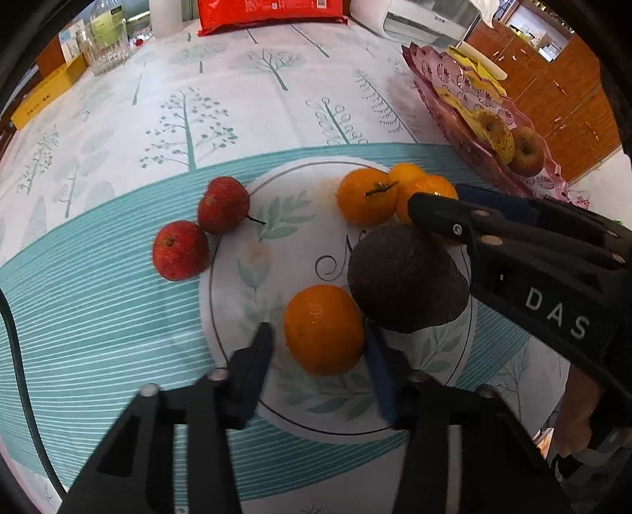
Compute the depth of the point at 232,185 in camera coordinates. about 4.8 inches
Tell which is farther away: the point at 289,74 or the point at 303,137. the point at 289,74
What depth would a depth sensor at the camera report for the point at 369,275? about 4.2 inches
